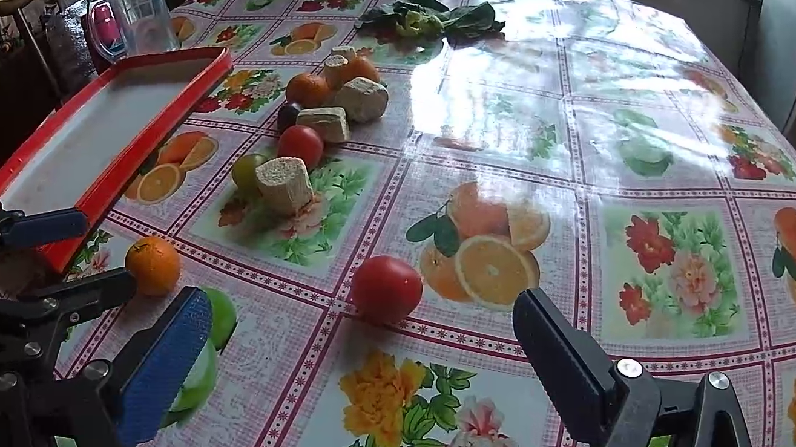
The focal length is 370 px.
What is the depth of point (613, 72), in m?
0.316
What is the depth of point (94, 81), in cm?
39.0
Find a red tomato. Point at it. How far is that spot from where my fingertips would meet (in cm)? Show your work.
Where the fingertips would meet: pixel (364, 286), depth: about 12.9 cm
Red tomato: pixel (387, 287), depth: about 15.9 cm
Forward = object depth - fingertip depth = 15.9 - 12.9 = 3.0 cm
Right of the fingertips: about 1.0 cm
Down from the fingertips: about 0.9 cm
Distance = sqrt(forward^2 + right^2 + down^2) = sqrt(3.0^2 + 1.0^2 + 0.9^2) = 3.3 cm
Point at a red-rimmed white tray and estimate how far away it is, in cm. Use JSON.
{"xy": [78, 161], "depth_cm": 30.2}
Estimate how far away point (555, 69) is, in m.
0.331
